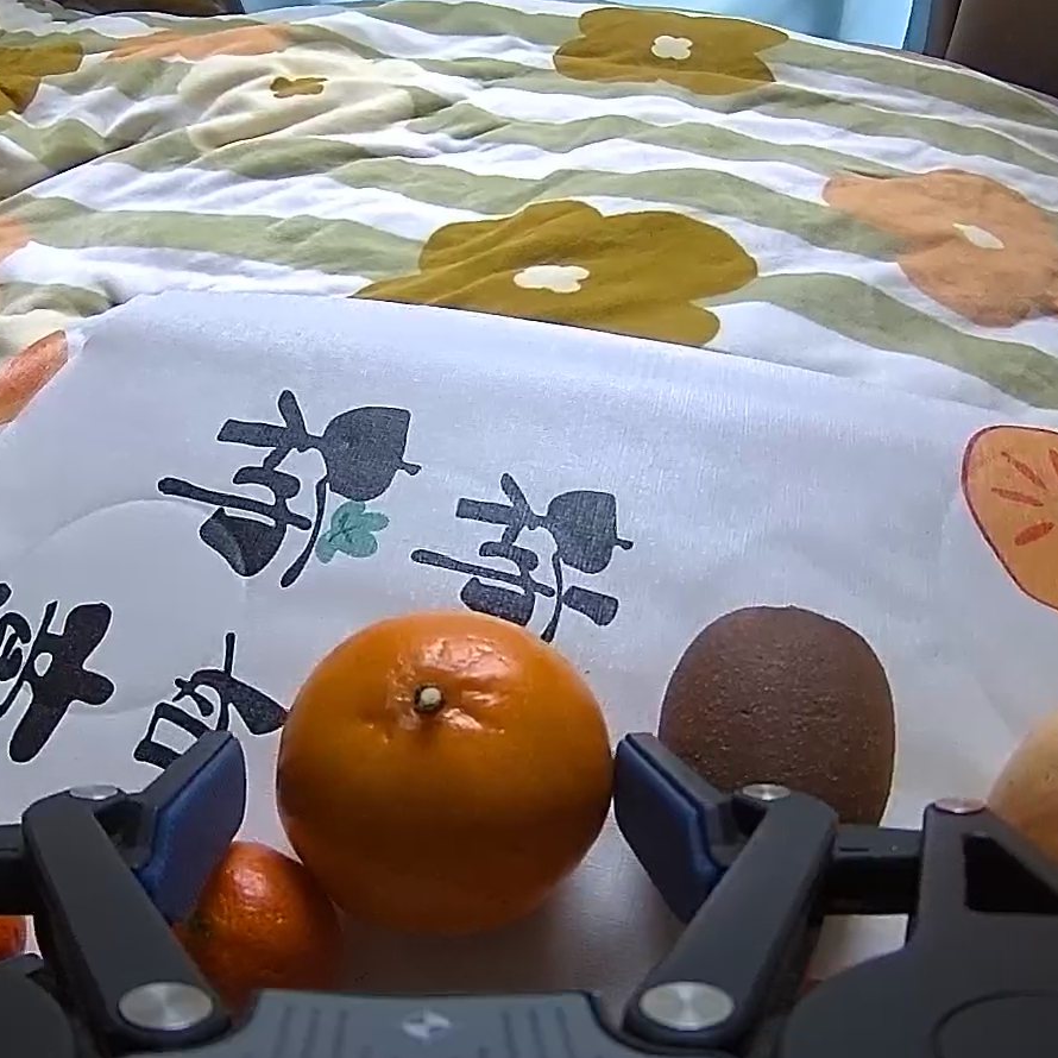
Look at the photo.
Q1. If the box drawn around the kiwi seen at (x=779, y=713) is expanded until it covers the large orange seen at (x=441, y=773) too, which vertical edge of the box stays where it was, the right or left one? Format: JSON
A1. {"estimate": "right"}

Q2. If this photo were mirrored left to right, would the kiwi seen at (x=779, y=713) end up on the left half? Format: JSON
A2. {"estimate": "yes"}

